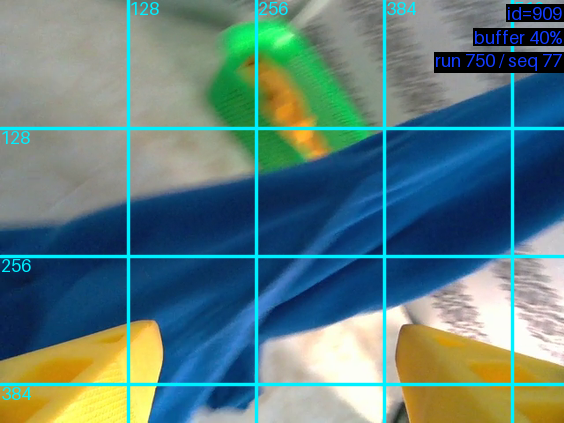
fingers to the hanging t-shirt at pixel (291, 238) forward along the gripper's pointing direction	2 inches
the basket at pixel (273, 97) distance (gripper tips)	15 inches
